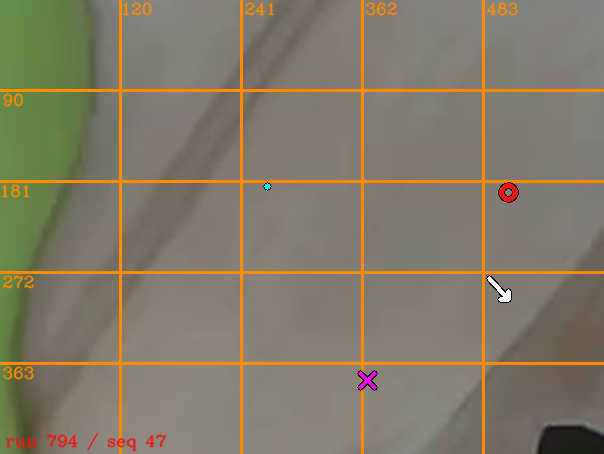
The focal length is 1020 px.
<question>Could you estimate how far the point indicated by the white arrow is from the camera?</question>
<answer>13.1 centimetres.</answer>
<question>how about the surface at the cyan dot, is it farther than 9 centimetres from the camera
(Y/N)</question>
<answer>Y.</answer>
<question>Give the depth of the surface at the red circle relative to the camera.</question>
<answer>12.8 centimetres.</answer>
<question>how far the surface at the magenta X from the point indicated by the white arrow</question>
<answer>2.0 centimetres.</answer>
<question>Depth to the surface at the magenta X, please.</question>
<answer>13.3 centimetres.</answer>
